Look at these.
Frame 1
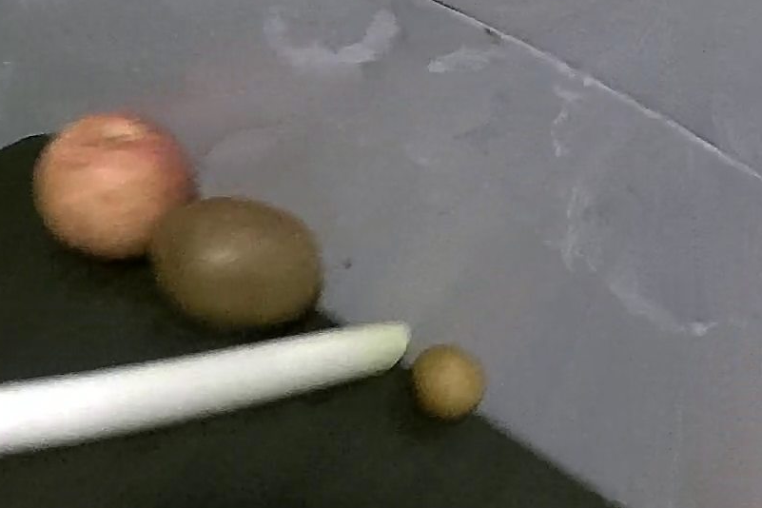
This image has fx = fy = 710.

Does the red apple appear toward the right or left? Left
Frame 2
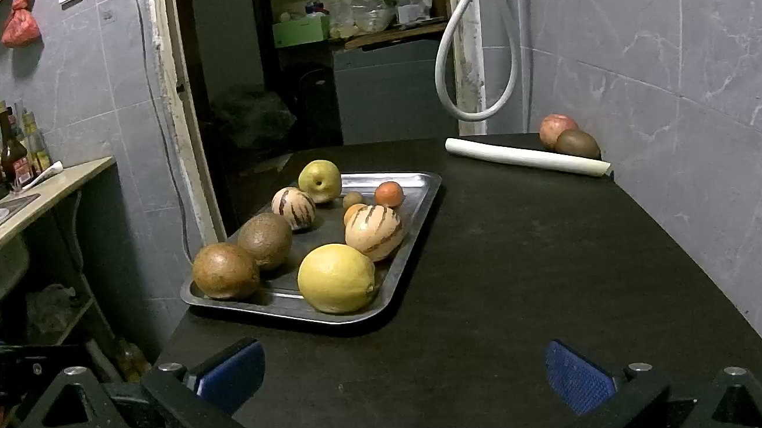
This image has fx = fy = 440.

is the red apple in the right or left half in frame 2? Right
